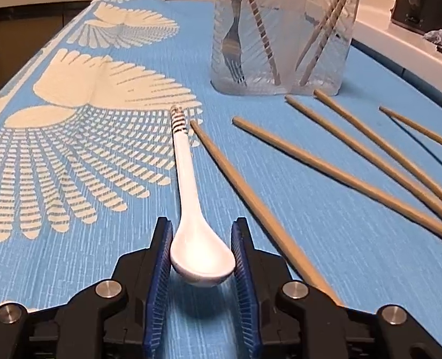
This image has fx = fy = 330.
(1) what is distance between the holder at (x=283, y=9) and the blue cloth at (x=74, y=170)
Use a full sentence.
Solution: A straight line from the holder at (x=283, y=9) to the blue cloth at (x=74, y=170) would be 22.4 centimeters long.
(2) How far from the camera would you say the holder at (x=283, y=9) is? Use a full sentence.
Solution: In this image, the depth of the holder at (x=283, y=9) is roughly 26.6 centimeters.
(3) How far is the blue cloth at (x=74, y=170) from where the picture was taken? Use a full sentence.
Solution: The blue cloth at (x=74, y=170) is at a depth of 18.2 centimeters.
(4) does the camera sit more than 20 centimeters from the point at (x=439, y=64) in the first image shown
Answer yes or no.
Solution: yes
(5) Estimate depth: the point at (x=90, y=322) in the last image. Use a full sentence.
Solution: Measured from the camera, the point at (x=90, y=322) in the last image is 6.9 centimeters away.
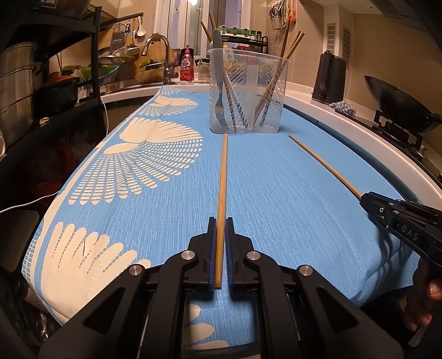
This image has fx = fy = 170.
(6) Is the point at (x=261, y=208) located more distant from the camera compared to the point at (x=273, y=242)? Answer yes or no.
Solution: yes
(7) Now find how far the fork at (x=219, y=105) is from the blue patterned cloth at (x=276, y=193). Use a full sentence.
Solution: From the blue patterned cloth at (x=276, y=193) to the fork at (x=219, y=105) it is 19.0 centimeters.
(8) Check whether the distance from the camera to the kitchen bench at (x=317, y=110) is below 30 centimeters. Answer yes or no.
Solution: no
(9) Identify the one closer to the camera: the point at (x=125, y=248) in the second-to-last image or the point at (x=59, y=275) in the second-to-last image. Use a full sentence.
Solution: Checking the point at (x=125, y=248) in the second-to-last image against the point at (x=59, y=275) in the second-to-last image, the one with less depth is the point at (x=59, y=275) in the second-to-last image.
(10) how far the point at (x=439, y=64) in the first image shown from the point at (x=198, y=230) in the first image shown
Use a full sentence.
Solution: As the crow flies, the point at (x=439, y=64) in the first image shown to the point at (x=198, y=230) in the first image shown is 42.6 centimeters.
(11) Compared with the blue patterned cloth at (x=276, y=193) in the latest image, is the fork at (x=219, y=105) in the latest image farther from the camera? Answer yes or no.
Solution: yes
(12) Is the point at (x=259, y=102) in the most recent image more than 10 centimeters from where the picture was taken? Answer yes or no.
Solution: yes
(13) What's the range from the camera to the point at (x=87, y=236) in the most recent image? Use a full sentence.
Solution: The depth at the point at (x=87, y=236) in the most recent image is 10.2 centimeters.
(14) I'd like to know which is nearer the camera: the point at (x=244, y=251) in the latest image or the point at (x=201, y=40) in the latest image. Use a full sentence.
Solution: Of the point at (x=244, y=251) in the latest image and the point at (x=201, y=40) in the latest image, the one in front from the camera's view is the point at (x=244, y=251) in the latest image.
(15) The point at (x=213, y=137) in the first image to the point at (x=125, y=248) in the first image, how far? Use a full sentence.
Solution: The segment joining the point at (x=213, y=137) in the first image and the point at (x=125, y=248) in the first image has a length of 11.7 centimeters.
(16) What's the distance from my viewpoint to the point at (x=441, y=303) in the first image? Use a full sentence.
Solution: The point at (x=441, y=303) in the first image is at a depth of 13.3 centimeters.
